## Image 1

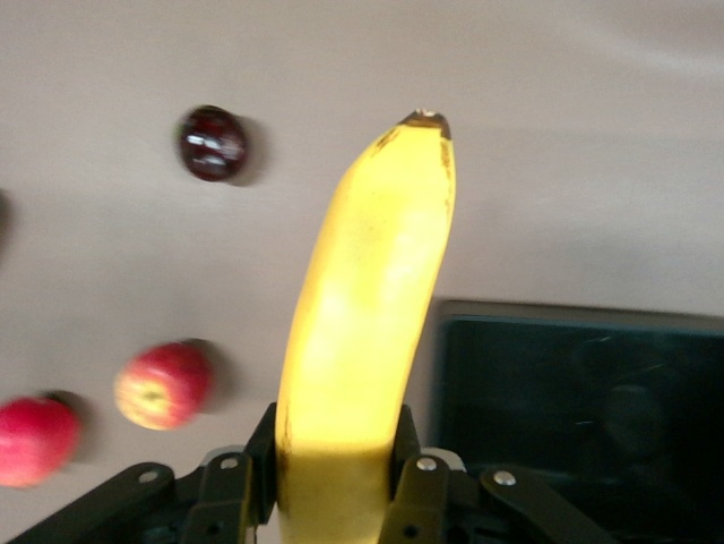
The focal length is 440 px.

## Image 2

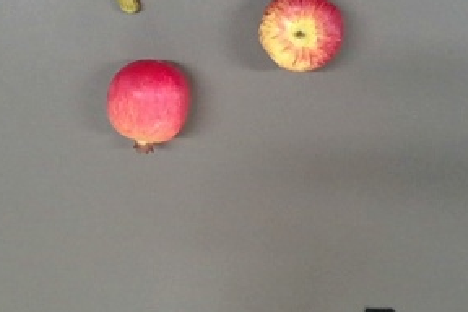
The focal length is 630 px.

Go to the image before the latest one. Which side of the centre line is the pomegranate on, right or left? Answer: left
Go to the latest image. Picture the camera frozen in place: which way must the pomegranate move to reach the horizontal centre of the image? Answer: right
